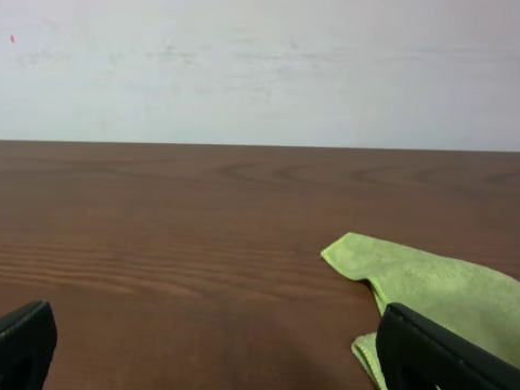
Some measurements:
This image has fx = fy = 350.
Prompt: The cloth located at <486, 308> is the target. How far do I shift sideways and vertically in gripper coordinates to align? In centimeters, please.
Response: 23.4 to the right and 14.5 down

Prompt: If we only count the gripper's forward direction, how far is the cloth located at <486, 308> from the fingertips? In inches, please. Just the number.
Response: 6.1

